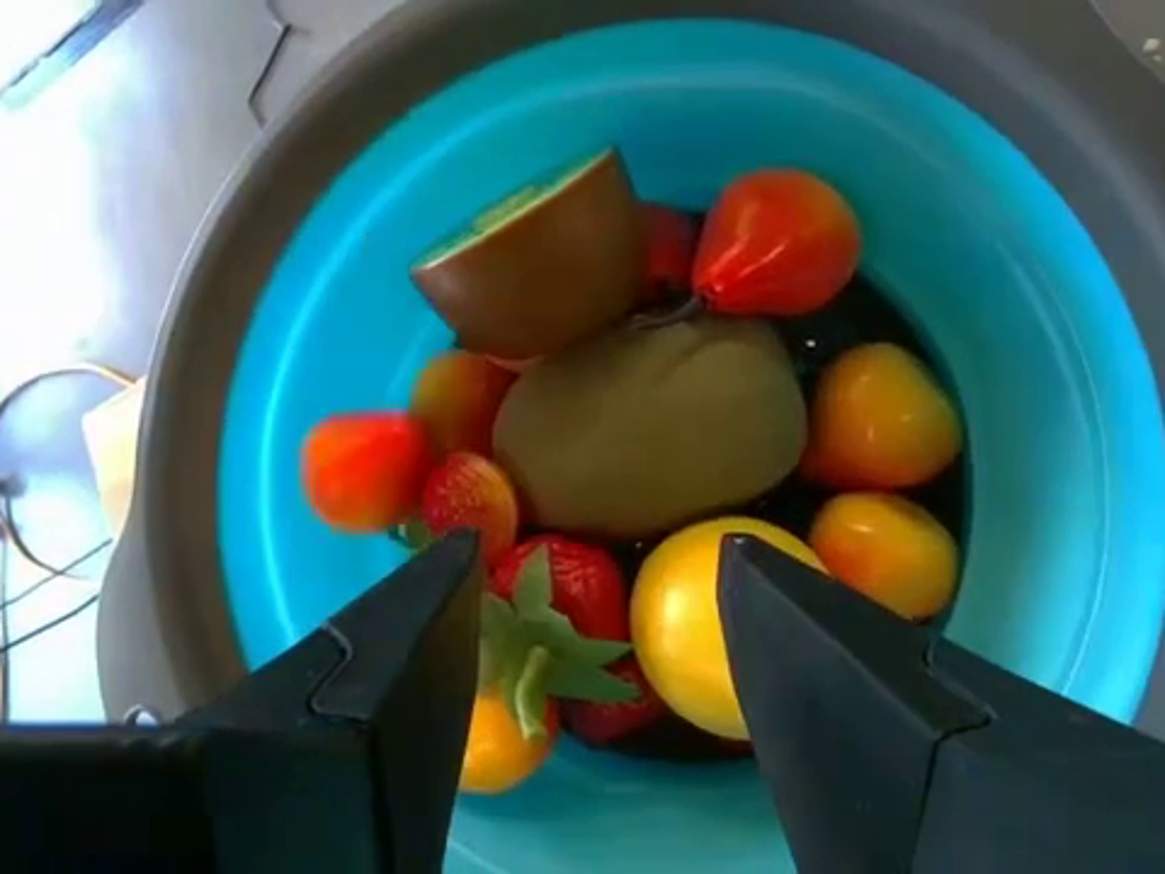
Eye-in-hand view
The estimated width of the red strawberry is 3.1 cm.
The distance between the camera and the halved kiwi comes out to 14.7 cm.
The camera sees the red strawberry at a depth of 15.1 cm.
